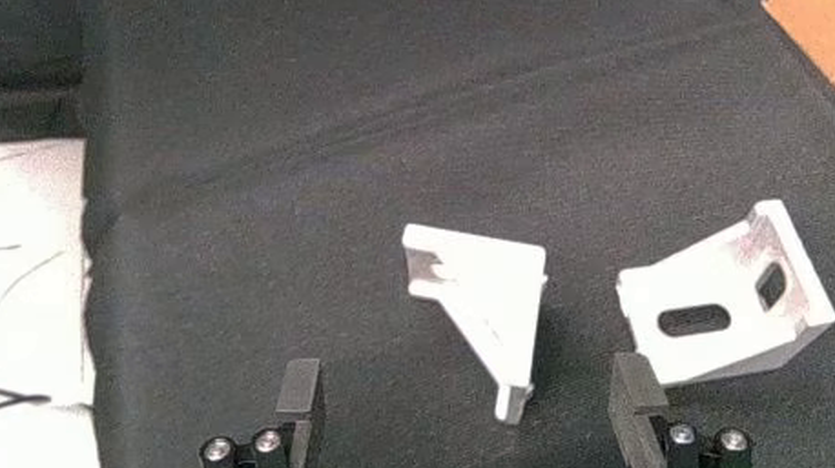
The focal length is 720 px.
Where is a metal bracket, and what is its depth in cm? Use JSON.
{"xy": [737, 301], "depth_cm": 21.0}
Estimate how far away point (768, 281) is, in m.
0.208
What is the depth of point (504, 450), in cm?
20.0
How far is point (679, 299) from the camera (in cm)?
21.4
